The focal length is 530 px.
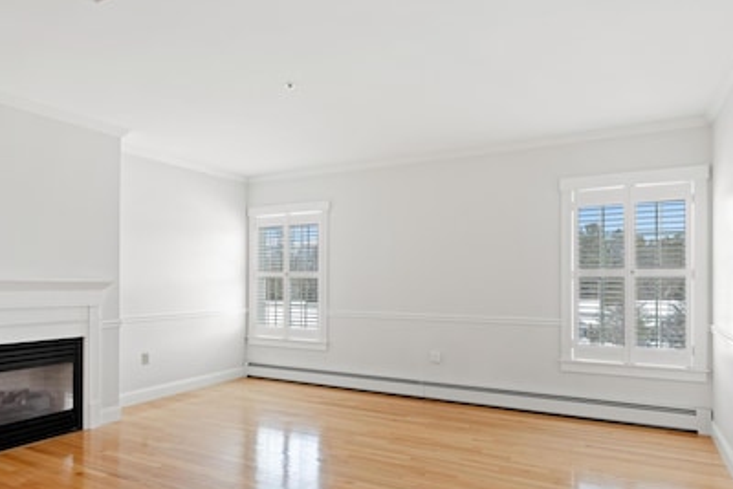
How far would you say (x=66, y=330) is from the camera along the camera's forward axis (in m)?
4.30

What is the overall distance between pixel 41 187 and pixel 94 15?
76.4 inches

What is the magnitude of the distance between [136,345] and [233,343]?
1477 millimetres

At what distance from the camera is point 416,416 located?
16.1 ft

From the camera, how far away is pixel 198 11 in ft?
9.24

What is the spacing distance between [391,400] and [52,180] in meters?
3.81

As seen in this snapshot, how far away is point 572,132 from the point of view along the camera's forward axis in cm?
502

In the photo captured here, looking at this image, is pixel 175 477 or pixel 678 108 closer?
pixel 175 477

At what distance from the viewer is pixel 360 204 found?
6.22 meters

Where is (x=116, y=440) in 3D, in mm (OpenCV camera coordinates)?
(-1990, 1565, 4032)

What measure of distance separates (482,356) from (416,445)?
1.65 m

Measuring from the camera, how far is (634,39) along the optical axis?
3.20 metres

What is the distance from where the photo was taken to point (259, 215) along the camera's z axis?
6860 millimetres

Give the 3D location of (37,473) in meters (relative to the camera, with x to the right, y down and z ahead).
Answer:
(-2.17, 1.52, 3.32)

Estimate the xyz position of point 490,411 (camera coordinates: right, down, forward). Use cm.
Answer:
(122, 166, 514)

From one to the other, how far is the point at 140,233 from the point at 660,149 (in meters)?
4.99

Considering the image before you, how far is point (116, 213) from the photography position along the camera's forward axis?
479 centimetres

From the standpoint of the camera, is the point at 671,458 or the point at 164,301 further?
the point at 164,301

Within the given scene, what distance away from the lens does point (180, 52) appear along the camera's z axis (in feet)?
10.8

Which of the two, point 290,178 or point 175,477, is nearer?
point 175,477

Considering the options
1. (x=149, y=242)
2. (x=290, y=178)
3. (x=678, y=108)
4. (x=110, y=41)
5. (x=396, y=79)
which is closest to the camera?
(x=110, y=41)

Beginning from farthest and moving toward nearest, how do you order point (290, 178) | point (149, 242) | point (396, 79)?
point (290, 178), point (149, 242), point (396, 79)

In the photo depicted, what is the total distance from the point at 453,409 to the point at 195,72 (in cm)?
381
